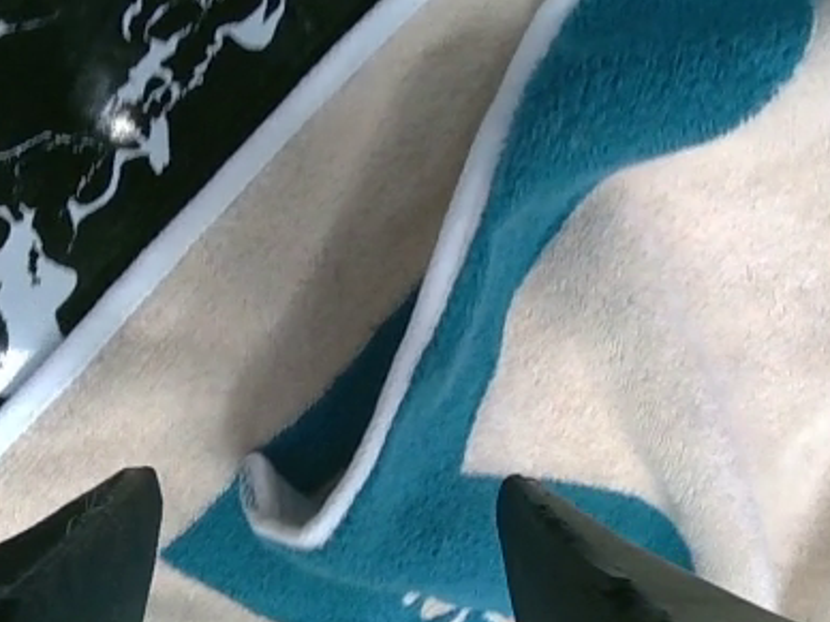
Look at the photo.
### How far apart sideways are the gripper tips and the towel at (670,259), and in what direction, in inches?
3.3 to the right

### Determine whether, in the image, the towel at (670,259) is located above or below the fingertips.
above

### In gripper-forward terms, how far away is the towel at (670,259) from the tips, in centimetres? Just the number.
7.4

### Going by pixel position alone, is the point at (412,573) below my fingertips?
yes

